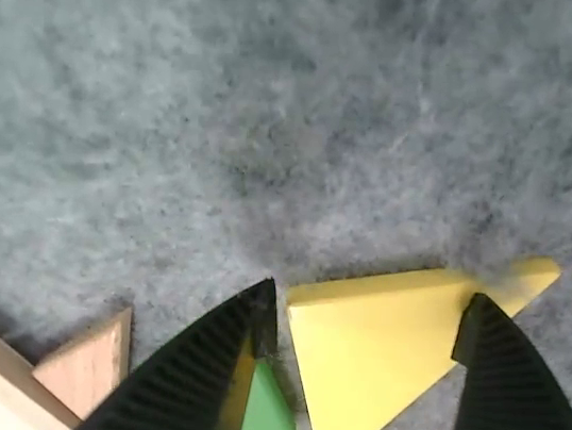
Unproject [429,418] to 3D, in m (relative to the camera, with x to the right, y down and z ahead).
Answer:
(0.046, 0.065, 0.151)

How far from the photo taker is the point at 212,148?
4.24 inches

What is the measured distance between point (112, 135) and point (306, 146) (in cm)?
4.2

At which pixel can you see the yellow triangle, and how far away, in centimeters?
(379, 342), 12.1 centimeters

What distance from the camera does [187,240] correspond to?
0.397 ft

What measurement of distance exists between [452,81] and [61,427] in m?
0.140

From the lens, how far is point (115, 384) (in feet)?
0.442

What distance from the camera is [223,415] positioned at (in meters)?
0.087

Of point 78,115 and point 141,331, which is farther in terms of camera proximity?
point 141,331

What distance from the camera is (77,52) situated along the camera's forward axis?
9.8cm

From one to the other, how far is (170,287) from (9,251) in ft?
0.131

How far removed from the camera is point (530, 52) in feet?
0.304

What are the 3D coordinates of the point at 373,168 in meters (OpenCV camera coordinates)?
(0.020, -0.011, 0.108)

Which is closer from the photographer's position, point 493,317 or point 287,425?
point 493,317

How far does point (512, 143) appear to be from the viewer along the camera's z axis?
0.103 metres

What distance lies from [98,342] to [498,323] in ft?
0.324

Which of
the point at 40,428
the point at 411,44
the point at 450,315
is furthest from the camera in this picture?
the point at 40,428

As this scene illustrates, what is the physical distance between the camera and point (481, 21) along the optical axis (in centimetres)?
9.1
